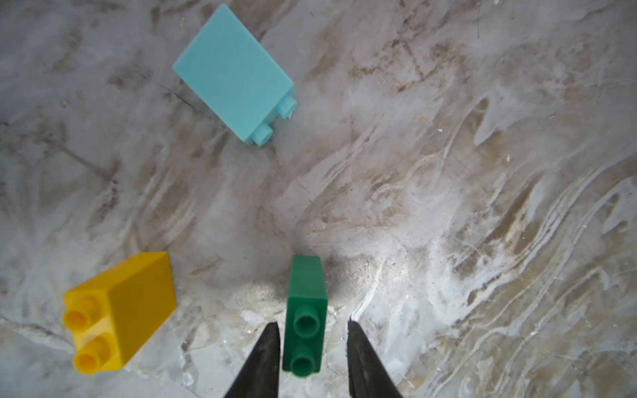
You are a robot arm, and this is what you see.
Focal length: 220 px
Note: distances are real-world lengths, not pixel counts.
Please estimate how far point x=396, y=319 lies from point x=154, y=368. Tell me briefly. Approximately 5.7 inches.
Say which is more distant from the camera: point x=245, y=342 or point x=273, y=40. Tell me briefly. Probably point x=245, y=342.
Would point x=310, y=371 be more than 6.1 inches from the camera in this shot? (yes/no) no
